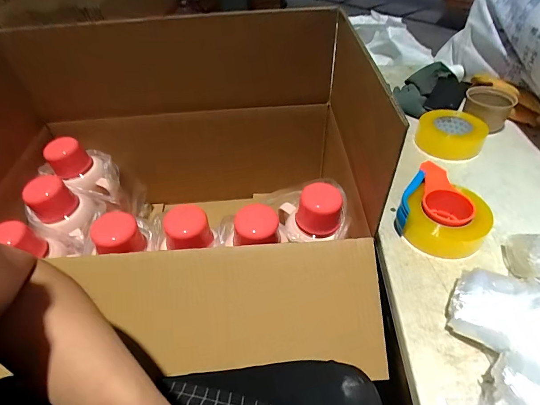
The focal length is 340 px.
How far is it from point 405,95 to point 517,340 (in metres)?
0.705

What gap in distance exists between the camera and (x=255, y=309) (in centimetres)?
50.3

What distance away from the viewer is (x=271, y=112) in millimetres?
788

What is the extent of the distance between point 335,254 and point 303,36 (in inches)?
23.59

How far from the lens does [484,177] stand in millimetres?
682

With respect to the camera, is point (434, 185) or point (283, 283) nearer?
point (283, 283)

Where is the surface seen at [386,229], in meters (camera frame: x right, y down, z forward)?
(0.202, 0.046, 0.586)

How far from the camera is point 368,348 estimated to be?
0.488 meters

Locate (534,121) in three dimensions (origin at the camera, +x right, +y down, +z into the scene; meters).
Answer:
(0.608, -0.186, 0.779)

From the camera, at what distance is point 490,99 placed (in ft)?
2.550

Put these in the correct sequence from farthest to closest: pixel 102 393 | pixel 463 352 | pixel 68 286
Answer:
pixel 463 352, pixel 68 286, pixel 102 393

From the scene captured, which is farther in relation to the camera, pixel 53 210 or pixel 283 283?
pixel 53 210

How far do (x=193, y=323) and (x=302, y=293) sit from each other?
171 mm

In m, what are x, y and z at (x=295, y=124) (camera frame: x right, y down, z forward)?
(0.062, -0.189, 0.819)

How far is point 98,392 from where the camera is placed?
26.0 cm

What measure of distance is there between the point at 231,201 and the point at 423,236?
54.9cm

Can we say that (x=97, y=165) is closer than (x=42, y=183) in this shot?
No

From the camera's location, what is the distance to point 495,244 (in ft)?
1.823

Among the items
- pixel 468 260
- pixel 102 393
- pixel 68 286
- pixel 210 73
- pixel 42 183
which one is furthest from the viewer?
pixel 210 73

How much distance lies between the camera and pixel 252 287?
1.649 feet

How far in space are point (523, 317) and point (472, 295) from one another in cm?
5.6

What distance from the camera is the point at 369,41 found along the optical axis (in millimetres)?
1159

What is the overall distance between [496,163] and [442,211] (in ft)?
0.887
